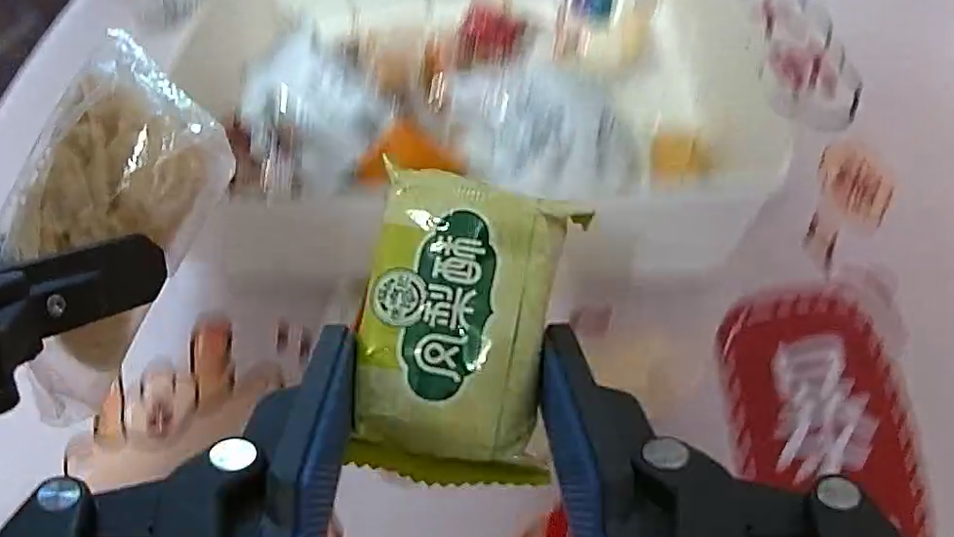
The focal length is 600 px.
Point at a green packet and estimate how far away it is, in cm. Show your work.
Position in the image: (452, 325)
Edges: (362, 315), (540, 345)
Apparent span = sqrt((540 - 362)^2 + (345 - 315)^2) = 181 px
True span: about 3.5 cm
Depth = focal length * true span / apparent span = 600 * 3.5 / 181 = 11.6 cm
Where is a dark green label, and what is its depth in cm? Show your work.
Position in the image: (457, 264)
Edges: (433, 400), (464, 210)
Apparent span = sqrt((464 - 433)^2 + (400 - 210)^2) = 193 px
True span: about 3.8 cm
Depth = focal length * true span / apparent span = 600 * 3.8 / 193 = 11.8 cm
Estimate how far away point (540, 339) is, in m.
0.11
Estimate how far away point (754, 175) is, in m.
0.25
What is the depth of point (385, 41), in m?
0.38
